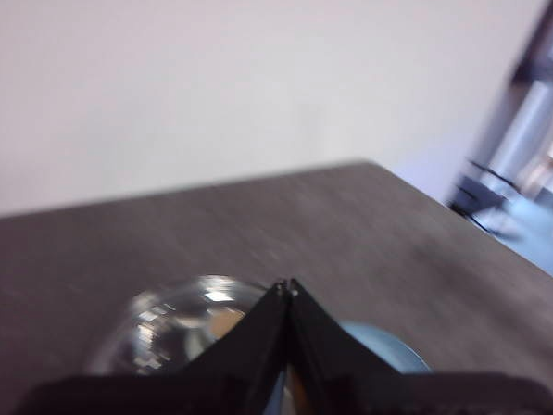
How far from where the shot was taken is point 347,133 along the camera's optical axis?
118.4 centimetres

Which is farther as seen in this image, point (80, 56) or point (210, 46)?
point (210, 46)

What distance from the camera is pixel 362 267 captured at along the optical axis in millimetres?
808

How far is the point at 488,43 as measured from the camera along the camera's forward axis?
131.1 centimetres

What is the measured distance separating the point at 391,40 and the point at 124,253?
0.81 metres

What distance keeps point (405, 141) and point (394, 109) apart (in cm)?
17.6

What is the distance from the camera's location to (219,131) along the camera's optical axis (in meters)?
0.92

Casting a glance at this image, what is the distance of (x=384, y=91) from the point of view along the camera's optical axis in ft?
3.81

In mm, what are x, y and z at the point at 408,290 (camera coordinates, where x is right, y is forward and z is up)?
(244, 776, -154)

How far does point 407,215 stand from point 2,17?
2.810ft

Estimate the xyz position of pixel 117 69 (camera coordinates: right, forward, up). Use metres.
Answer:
(-0.267, 0.716, 0.232)

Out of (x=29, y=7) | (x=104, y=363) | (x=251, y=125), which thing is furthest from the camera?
(x=251, y=125)

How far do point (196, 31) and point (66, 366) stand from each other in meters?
0.57

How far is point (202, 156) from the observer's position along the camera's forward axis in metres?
0.93

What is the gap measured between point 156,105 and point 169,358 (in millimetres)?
508

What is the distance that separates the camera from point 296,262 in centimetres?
78.0

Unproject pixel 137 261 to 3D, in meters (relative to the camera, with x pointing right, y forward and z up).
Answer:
(-0.228, 0.700, -0.089)

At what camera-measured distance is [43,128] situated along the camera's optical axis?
703 mm

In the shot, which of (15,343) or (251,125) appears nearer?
(15,343)

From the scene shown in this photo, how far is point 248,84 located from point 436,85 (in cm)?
69.0

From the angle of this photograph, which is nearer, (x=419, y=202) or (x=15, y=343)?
(x=15, y=343)

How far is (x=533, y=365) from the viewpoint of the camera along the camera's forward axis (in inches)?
26.85

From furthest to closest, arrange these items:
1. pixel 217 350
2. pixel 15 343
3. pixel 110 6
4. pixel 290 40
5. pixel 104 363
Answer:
1. pixel 290 40
2. pixel 110 6
3. pixel 15 343
4. pixel 104 363
5. pixel 217 350
